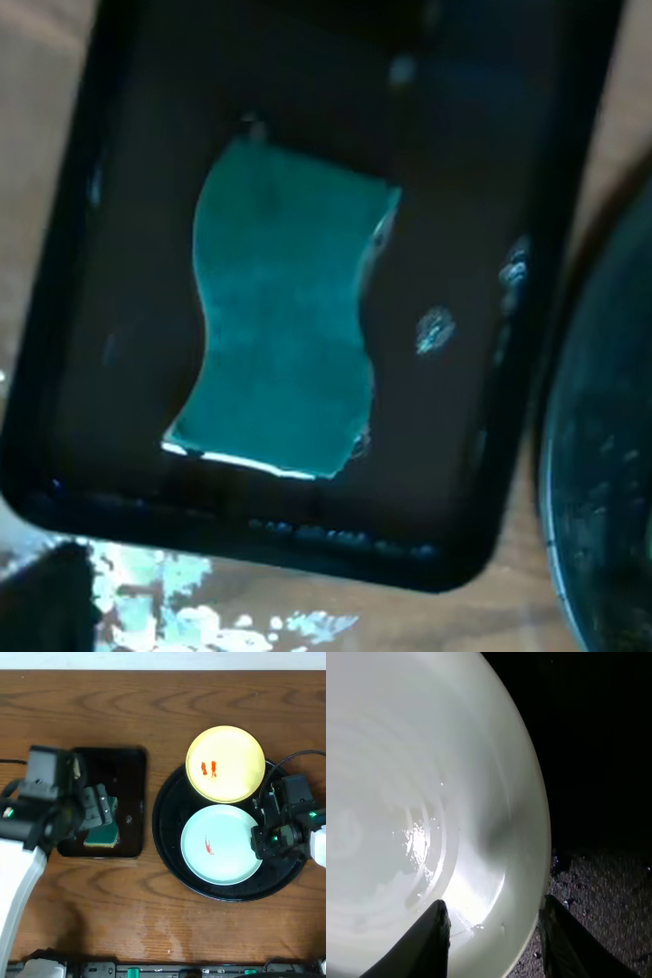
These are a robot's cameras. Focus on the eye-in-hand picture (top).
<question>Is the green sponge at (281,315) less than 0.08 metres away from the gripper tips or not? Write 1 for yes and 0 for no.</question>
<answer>0</answer>
